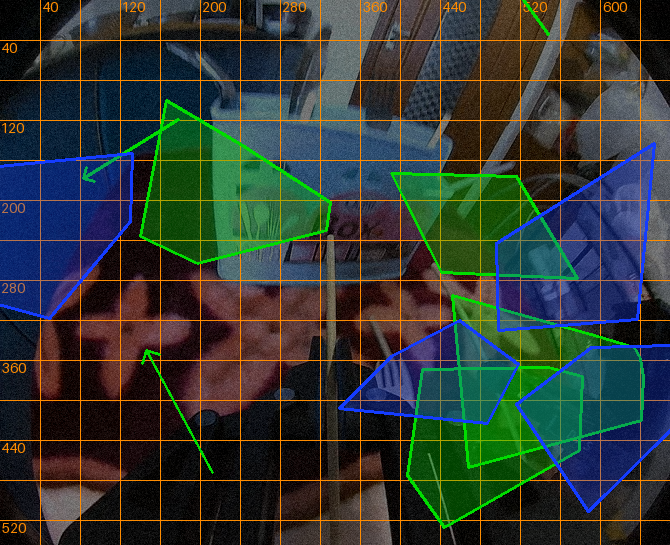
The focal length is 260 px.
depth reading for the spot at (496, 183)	44.2 in.
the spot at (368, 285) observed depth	9.6 in.
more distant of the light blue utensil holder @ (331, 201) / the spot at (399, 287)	The spot at (399, 287).
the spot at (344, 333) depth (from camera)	7.8 in.
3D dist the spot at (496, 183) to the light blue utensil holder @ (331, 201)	54.3 in.
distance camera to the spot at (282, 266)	8.1 in.
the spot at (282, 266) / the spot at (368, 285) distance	3.3 in.
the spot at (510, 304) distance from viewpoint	11.4 in.
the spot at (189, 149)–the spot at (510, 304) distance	21.3 in.
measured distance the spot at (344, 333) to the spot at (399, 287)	3.4 in.
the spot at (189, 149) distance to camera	13.3 in.
